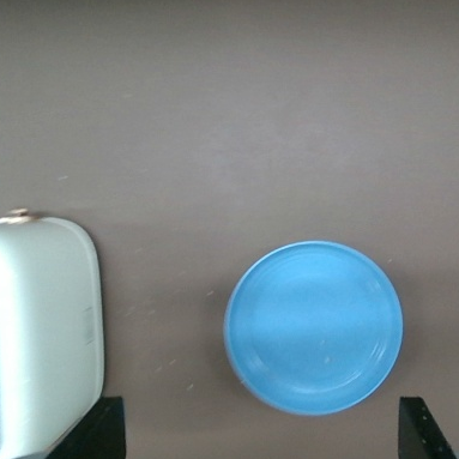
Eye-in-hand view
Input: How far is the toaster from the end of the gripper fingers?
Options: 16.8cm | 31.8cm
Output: 31.8cm
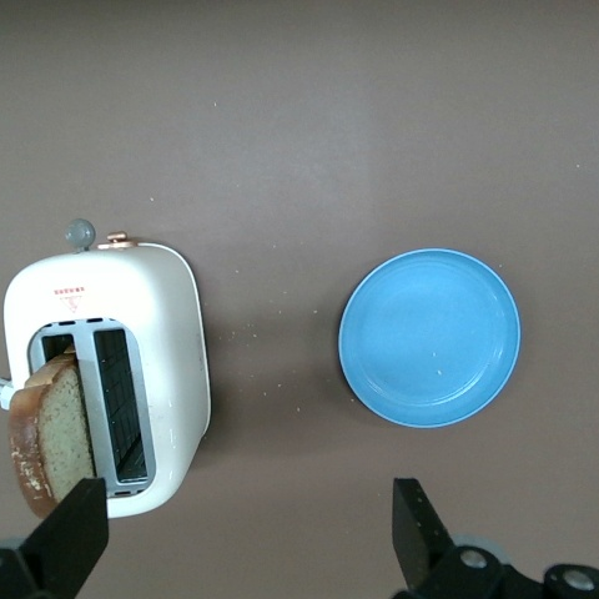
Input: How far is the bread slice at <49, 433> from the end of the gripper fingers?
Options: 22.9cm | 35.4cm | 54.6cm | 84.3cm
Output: 22.9cm
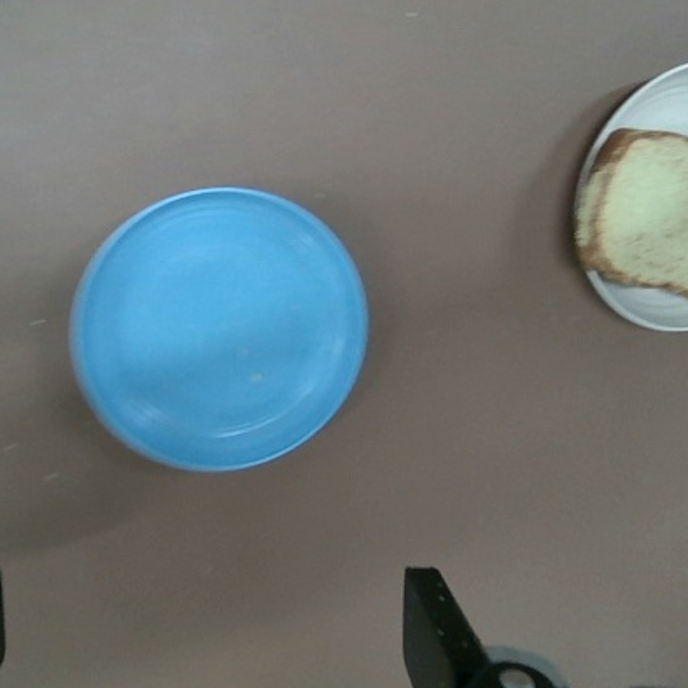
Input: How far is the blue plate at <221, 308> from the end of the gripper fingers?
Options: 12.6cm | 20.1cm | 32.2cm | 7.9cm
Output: 32.2cm
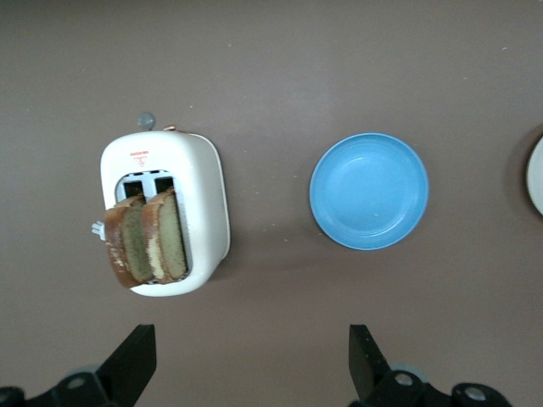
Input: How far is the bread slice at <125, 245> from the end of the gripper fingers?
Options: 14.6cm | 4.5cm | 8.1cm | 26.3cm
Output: 26.3cm
